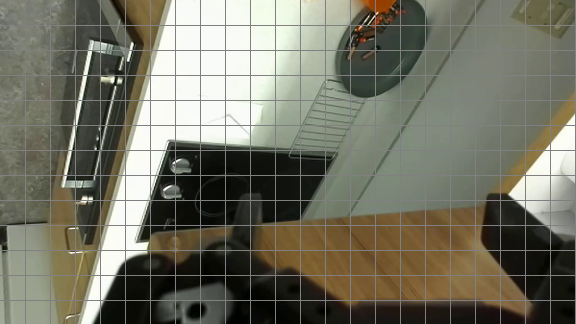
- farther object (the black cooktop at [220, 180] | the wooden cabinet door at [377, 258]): the black cooktop
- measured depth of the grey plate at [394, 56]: 39.4 inches
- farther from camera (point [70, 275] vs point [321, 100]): point [70, 275]
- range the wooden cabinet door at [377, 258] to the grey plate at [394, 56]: 28.8 inches
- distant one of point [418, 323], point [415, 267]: point [415, 267]
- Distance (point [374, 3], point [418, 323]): 32.9 inches
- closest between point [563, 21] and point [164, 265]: point [164, 265]
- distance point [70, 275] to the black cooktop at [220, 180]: 33.0 inches
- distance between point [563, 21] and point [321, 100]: 20.3 inches
